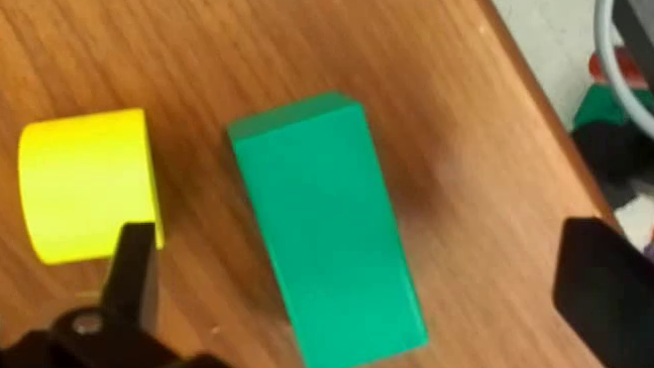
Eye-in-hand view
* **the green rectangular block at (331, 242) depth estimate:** 17.8 cm.
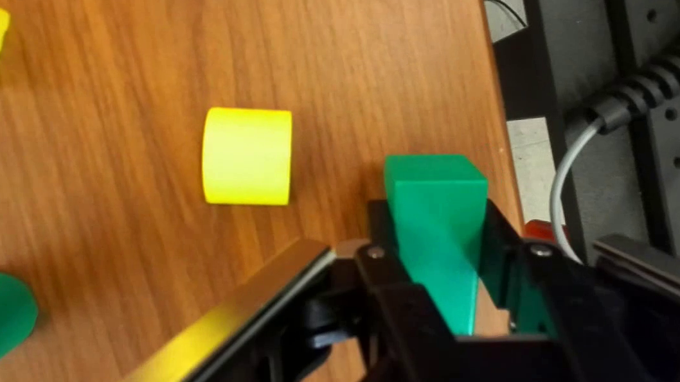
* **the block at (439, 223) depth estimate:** 15.6 cm.
